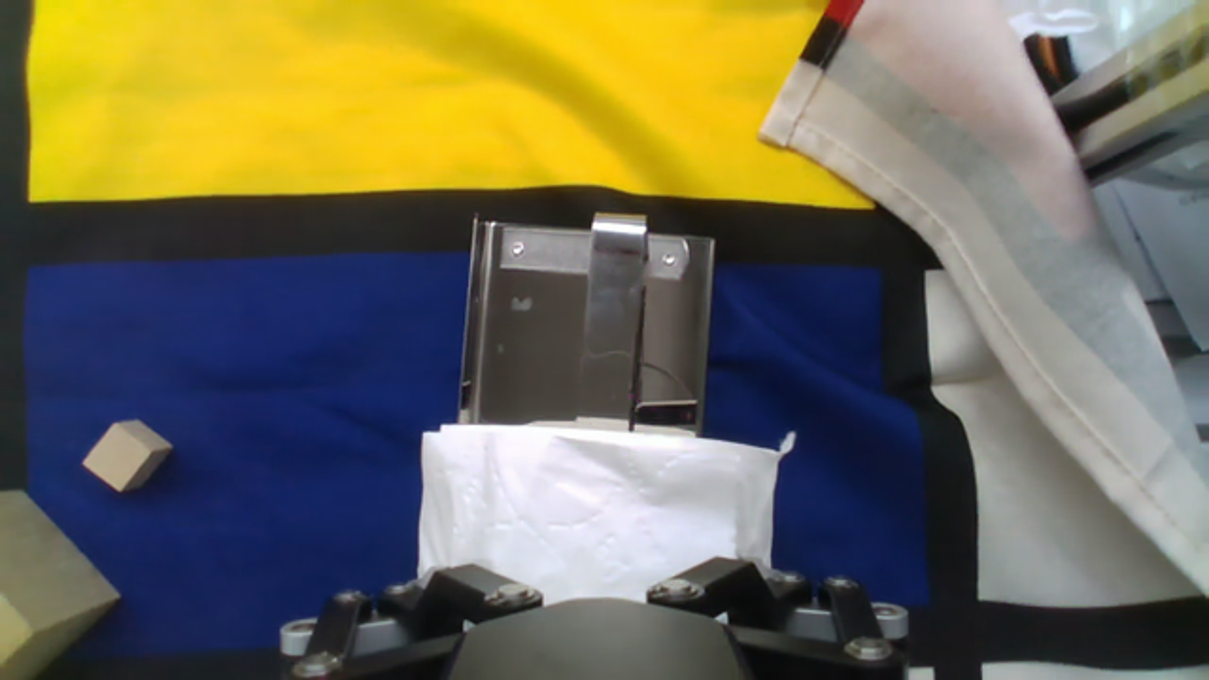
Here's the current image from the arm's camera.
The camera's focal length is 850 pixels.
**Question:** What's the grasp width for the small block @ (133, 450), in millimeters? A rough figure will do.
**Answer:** 22 mm

